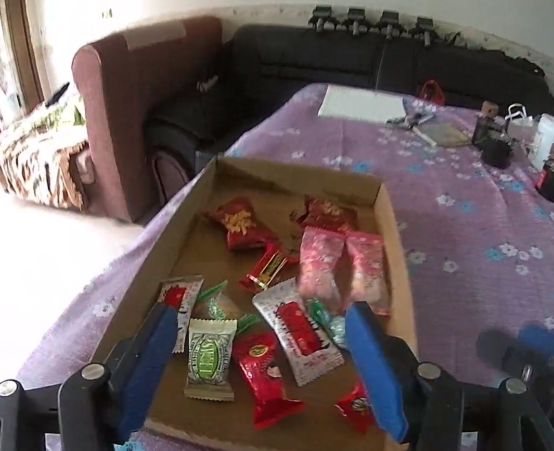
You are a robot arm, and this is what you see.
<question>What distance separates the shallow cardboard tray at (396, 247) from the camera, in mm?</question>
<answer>I'd estimate 279mm.</answer>
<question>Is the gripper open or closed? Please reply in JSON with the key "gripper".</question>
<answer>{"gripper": "open"}</answer>
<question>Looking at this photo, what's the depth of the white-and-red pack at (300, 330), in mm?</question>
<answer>Approximately 221mm.</answer>
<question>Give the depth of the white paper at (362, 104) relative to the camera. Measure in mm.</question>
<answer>About 664mm from the camera.</answer>
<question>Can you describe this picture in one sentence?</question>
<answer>An open cardboard box of small, colourful wrapped packs sits on a purple floral tablecloth, with a gripper's blue fingers reaching over it and a dark sofa in the background.</answer>
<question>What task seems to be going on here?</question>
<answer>The gripper seems to be picking up or placing small wrapped packs in a cardboard box.</answer>
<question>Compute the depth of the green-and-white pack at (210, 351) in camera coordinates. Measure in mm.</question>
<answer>201mm or so.</answer>
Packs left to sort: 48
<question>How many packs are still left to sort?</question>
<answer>There are 48 packs left to sort.</answer>
